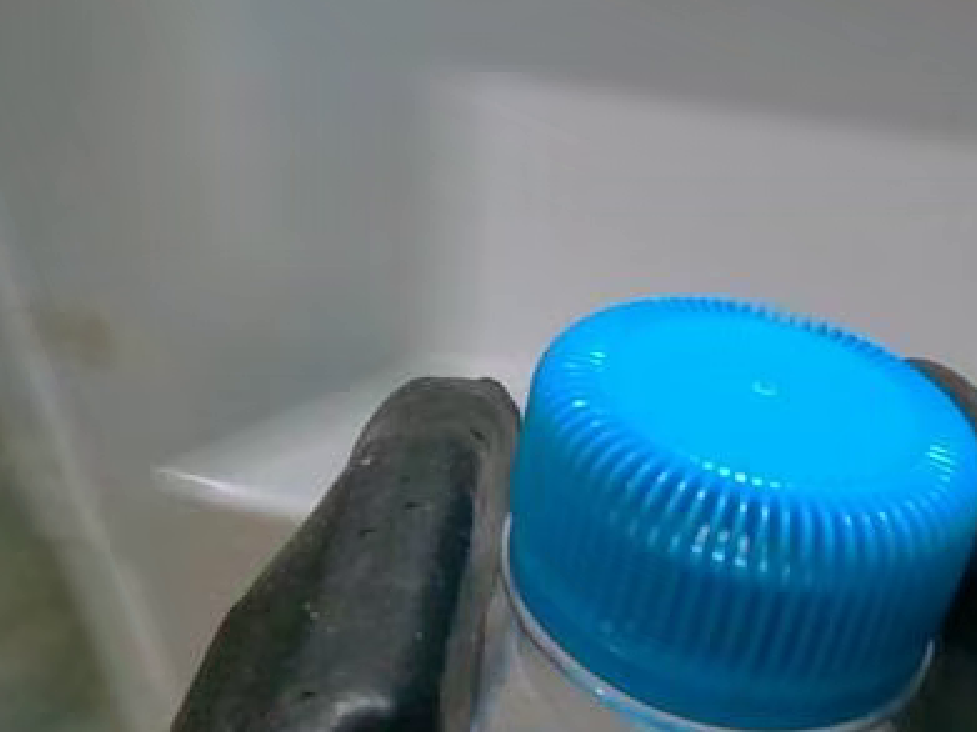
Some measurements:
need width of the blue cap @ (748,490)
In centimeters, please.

About 3.0 centimeters, judging by the image.

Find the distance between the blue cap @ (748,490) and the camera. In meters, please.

I'd estimate 0.060 meters.

